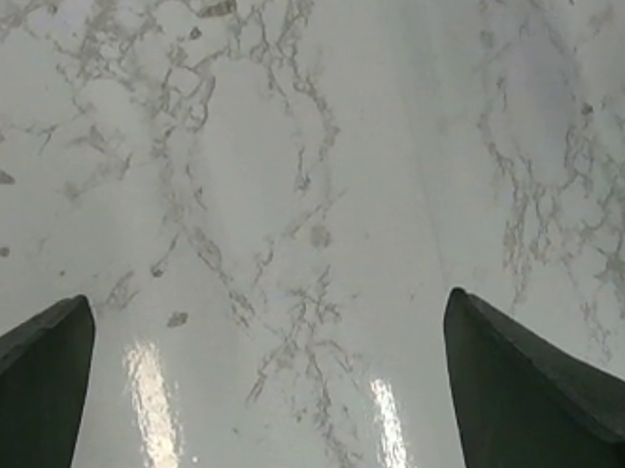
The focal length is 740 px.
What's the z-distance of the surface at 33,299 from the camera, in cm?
About 32.3 centimeters from the camera.

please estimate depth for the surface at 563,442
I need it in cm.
9.0 centimeters.

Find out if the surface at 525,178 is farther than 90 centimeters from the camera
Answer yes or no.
No.

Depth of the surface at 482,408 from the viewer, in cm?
Close to 12.4 centimeters.

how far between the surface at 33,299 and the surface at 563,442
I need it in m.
Estimated: 0.279 meters.

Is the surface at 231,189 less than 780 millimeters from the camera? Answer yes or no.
Yes.

